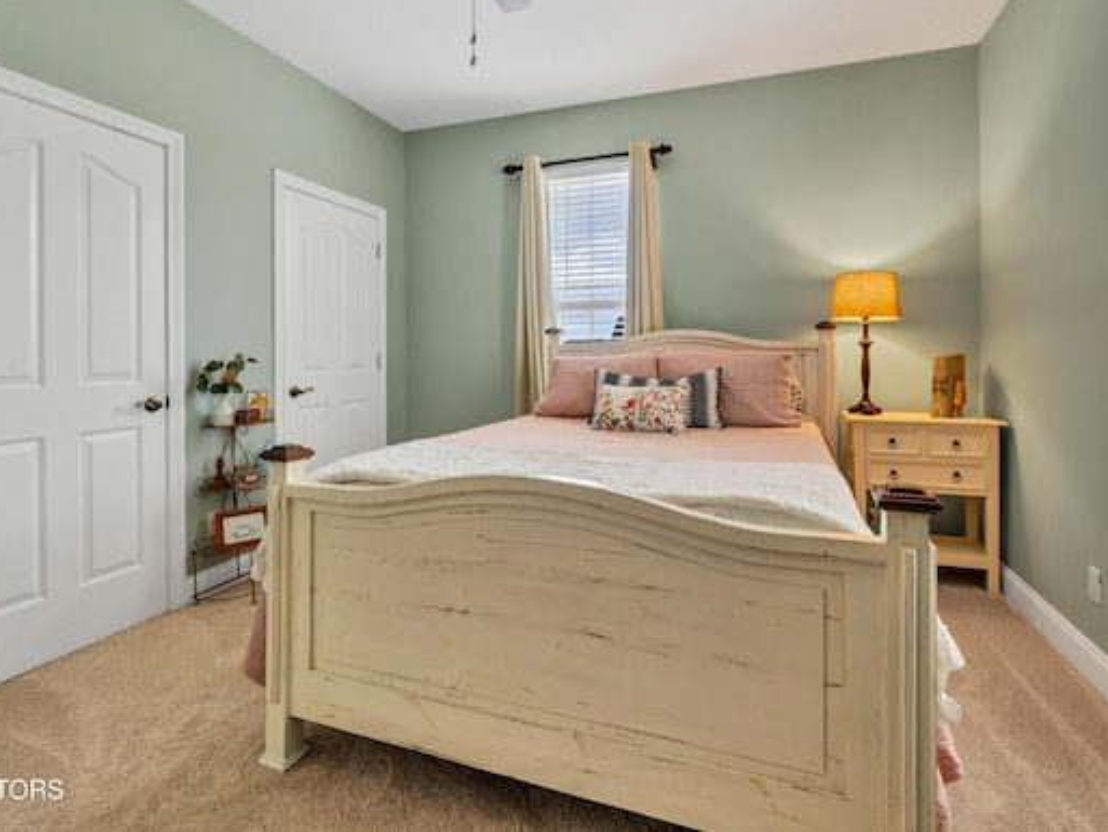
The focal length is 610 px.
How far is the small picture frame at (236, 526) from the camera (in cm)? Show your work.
Opposite edges: (213, 524), (265, 524)
True span ≈ 23.0 cm
Span in the image = 265 - 213 = 52 px
Depth = focal length · true span / span in the image = 610 · 23.0 / 52 = 269.8 cm
